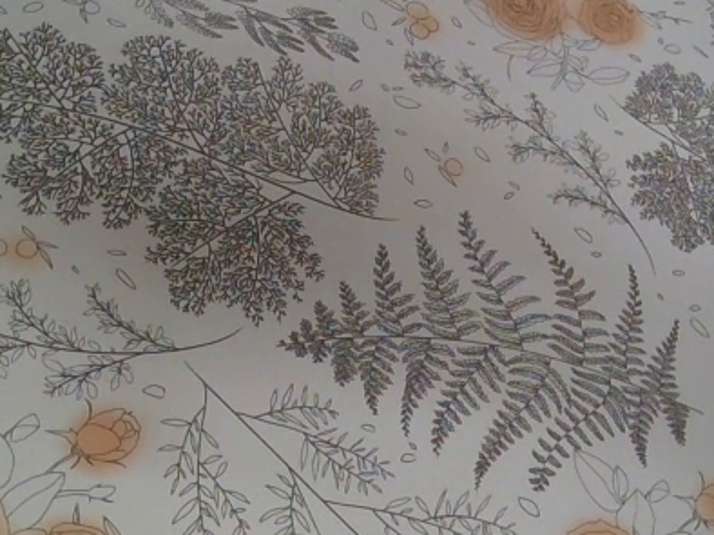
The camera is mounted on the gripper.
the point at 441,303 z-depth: 10.2 inches
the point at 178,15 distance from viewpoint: 10.7 inches
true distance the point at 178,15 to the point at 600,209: 7.2 inches
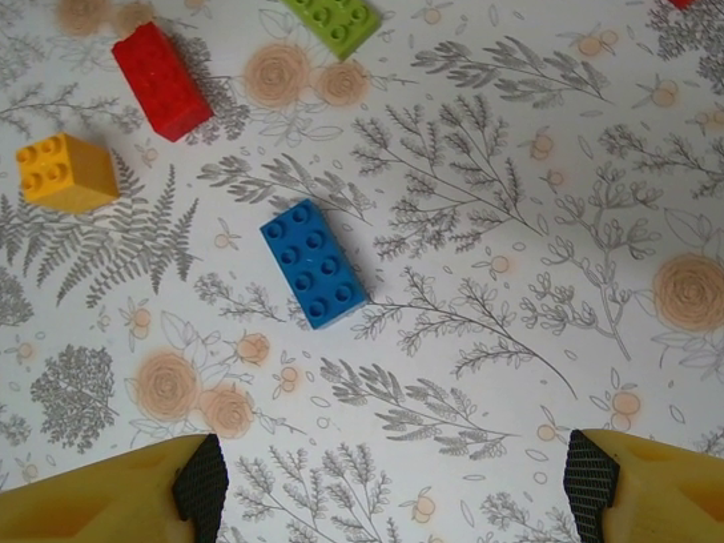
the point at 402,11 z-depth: 11.7 inches
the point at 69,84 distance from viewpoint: 13.4 inches
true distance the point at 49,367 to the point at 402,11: 11.9 inches
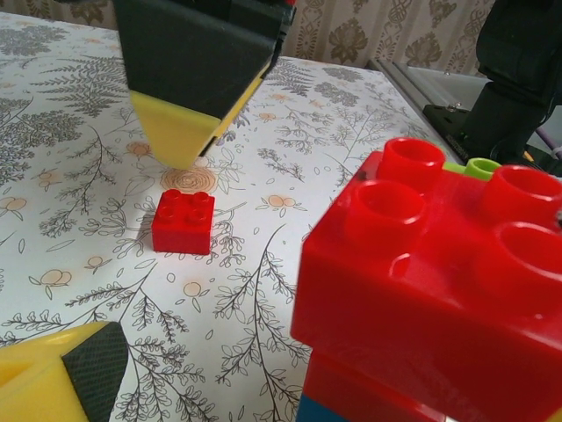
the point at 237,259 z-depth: 7.9 inches
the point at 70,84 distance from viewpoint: 13.1 inches
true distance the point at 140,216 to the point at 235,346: 4.1 inches
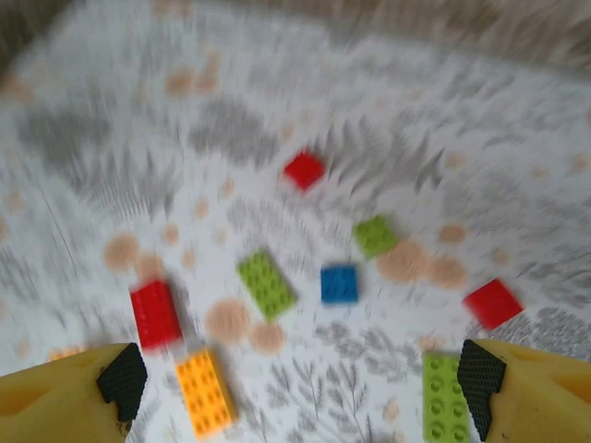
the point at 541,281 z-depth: 12.3 inches
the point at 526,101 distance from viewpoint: 15.3 inches
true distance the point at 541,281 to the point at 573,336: 1.9 inches
